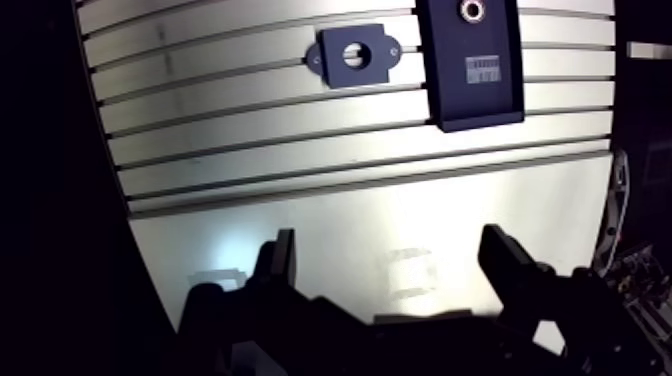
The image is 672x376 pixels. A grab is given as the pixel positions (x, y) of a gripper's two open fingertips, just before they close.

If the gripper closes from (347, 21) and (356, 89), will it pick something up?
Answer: Yes

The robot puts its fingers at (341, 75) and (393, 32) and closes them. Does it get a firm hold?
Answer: No

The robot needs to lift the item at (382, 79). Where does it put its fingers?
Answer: [[341, 21], [349, 91]]

